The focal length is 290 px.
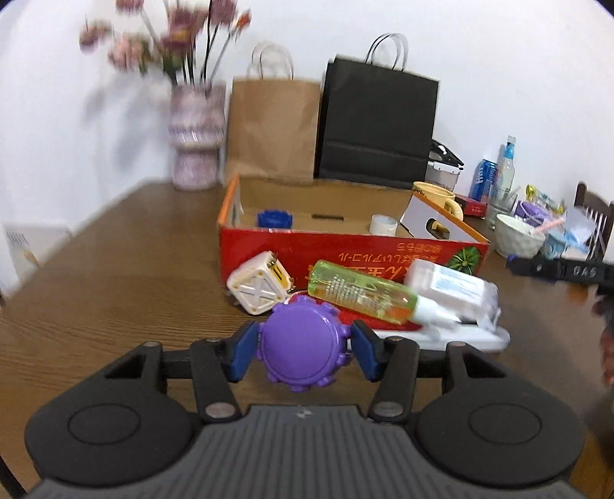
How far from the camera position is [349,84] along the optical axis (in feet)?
1.710

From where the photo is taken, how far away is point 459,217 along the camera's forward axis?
0.487m

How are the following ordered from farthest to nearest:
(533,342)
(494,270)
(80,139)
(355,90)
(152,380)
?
(80,139), (355,90), (494,270), (533,342), (152,380)

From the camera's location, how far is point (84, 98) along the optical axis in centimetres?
52.7

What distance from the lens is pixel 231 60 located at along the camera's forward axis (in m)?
0.554

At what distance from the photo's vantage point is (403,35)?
0.544 metres

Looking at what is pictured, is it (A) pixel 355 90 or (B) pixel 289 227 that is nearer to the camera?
(B) pixel 289 227

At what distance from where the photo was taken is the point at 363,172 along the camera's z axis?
1.992 ft

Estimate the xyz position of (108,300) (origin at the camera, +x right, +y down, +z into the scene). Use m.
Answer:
(-0.203, 0.046, 0.243)

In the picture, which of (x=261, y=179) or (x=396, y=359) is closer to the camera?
(x=396, y=359)

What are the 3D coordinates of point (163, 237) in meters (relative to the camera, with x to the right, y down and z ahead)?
(-0.204, -0.027, 0.376)

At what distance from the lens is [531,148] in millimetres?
701

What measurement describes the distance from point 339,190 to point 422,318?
32.3 cm

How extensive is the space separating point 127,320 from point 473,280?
33.1 cm

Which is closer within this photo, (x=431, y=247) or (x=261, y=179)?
(x=431, y=247)

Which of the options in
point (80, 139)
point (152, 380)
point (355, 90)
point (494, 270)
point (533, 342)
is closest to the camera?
point (152, 380)

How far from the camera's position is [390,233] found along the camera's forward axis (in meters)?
0.458

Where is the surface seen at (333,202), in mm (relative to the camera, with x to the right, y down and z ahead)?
(49, -95, 497)

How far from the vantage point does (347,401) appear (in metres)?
0.188

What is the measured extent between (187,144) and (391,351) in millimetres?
578

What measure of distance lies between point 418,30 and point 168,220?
754 mm

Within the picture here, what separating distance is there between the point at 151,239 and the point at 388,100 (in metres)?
0.536

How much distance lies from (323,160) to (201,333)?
46.9 cm
